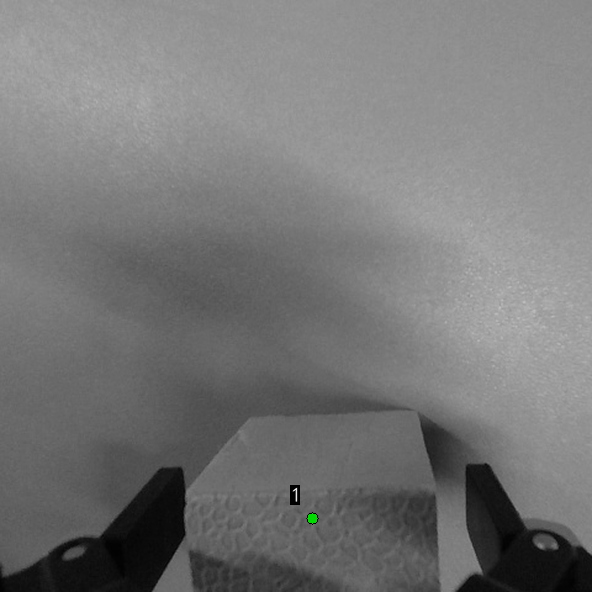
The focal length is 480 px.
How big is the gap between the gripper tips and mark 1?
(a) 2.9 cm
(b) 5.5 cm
b
